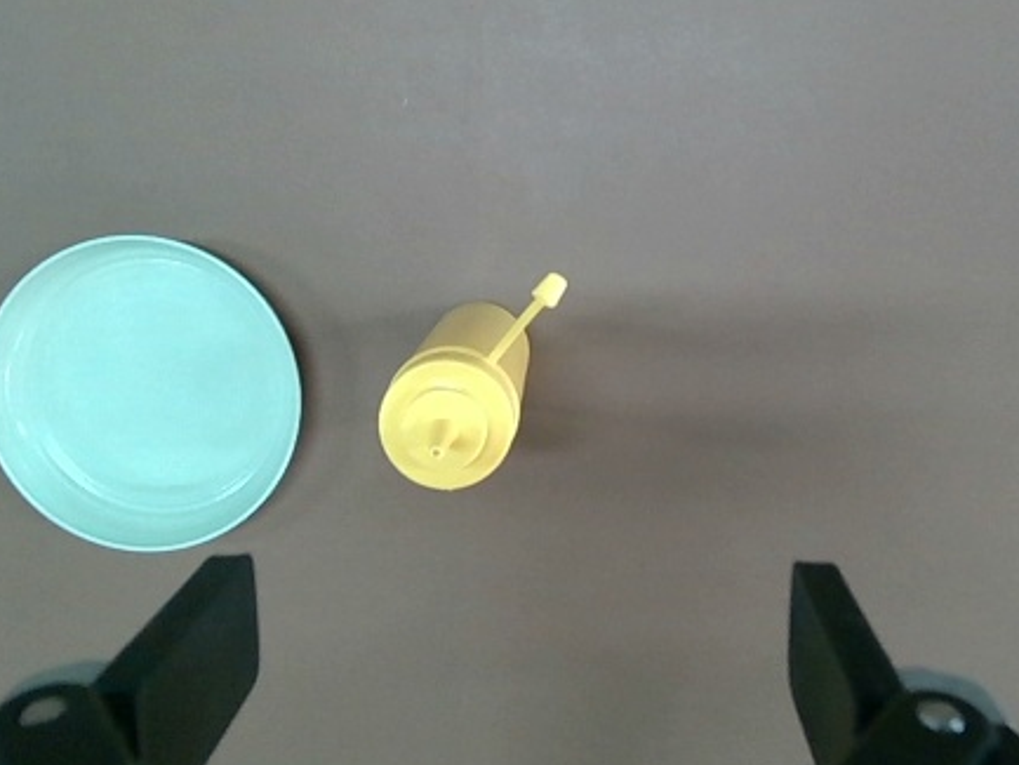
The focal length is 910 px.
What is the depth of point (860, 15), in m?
0.56
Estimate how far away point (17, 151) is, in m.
0.57
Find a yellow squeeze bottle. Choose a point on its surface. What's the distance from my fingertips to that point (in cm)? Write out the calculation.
Where the fingertips would meet: pixel (531, 585), depth ≈ 16.4 cm
Yellow squeeze bottle: pixel (448, 424), depth ≈ 41.0 cm
Ahead = object depth − fingertip depth = 41.0 − 16.4 = 24.6 cm
Right of the fingertips ≈ -5.4 cm
Down from the fingertips ≈ 1.7 cm
Straight-line distance = √(ahead² + right² + down²) = √(24.6² + (-5.4)² + 1.7²) = 25.2 cm
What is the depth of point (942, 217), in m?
0.56
